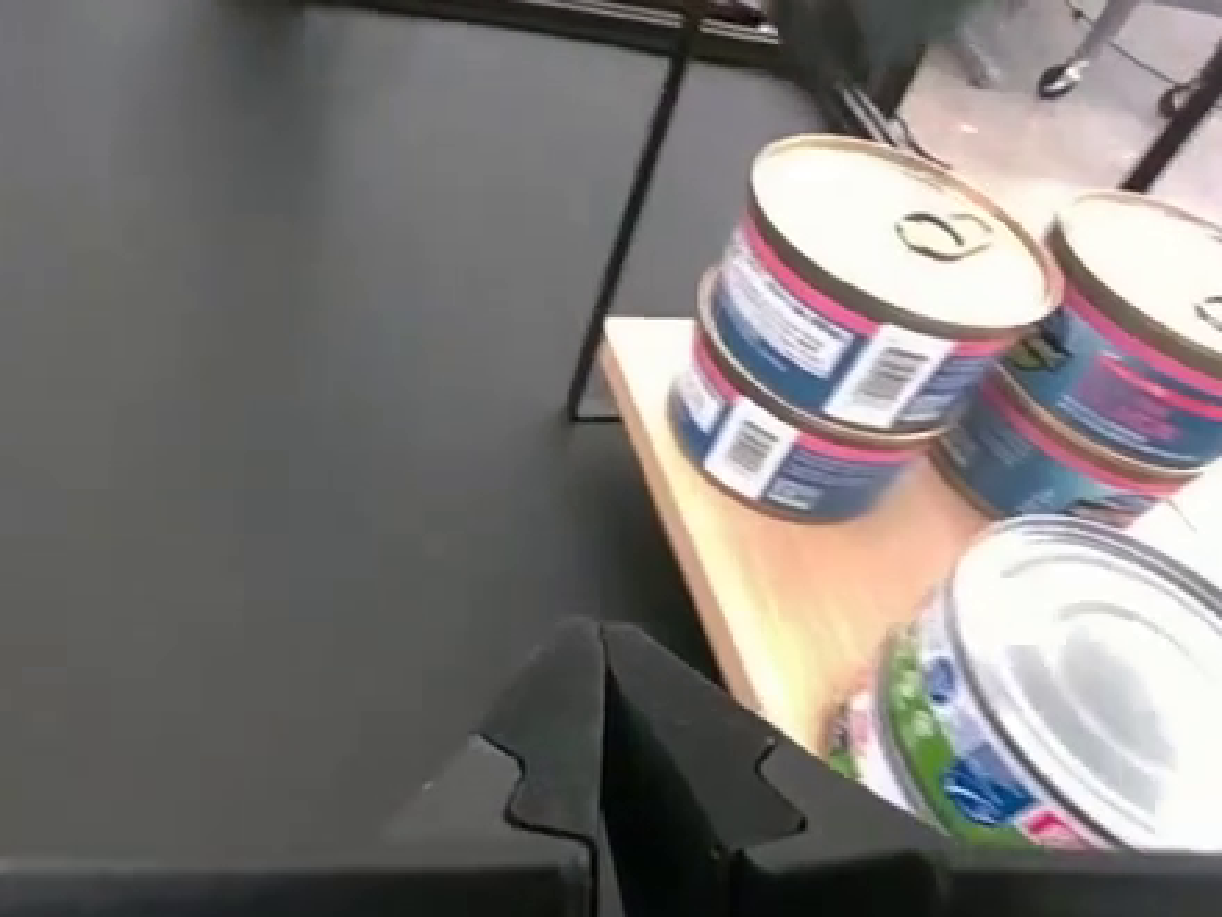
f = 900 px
Query: Does the tin at x=884, y=287 measure less than 4 centimetres from side to side?
Result: No
